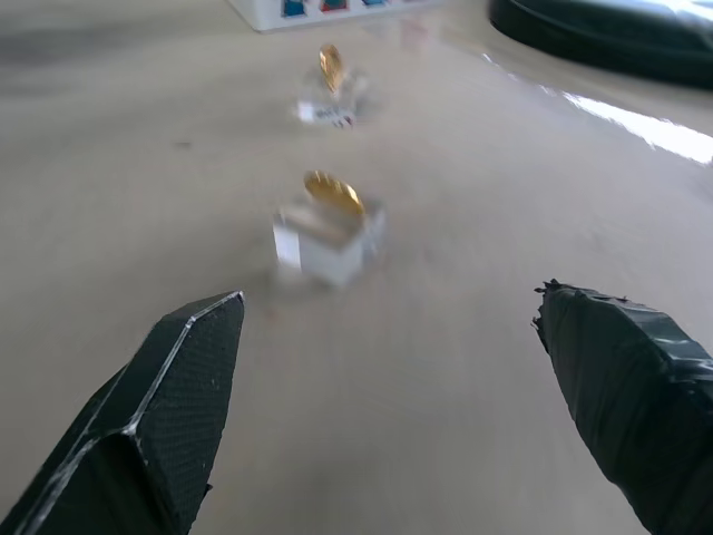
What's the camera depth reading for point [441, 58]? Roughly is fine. about 0.35 m
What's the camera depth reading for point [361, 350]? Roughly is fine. about 0.16 m
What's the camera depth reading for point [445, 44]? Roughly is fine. about 0.38 m
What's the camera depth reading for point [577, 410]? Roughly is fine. about 0.09 m
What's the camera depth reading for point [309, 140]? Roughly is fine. about 0.26 m
